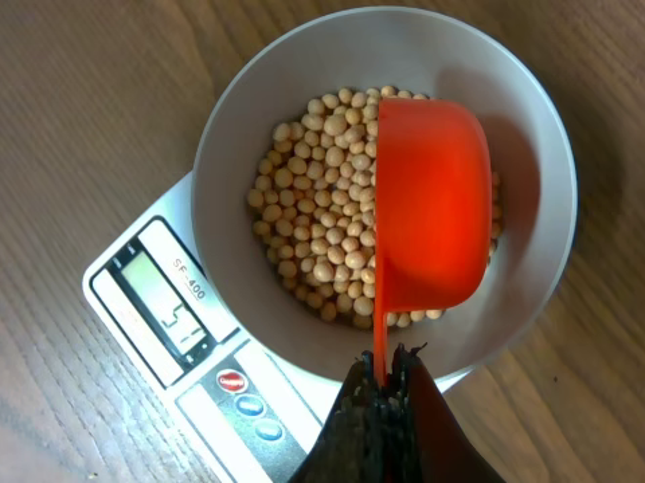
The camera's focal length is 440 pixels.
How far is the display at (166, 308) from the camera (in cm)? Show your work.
Physical size ~ 5.2 cm
Endpoints: (131, 260), (194, 345)
Size in the image = sqrt((194 - 131)**2 + (345 - 260)**2) = 106 px
Depth = focal length * physical size / size in the image = 440 * 5.2 / 106 = 21.6 cm
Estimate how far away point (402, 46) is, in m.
0.15
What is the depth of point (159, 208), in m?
0.21
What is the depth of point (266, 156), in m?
0.17
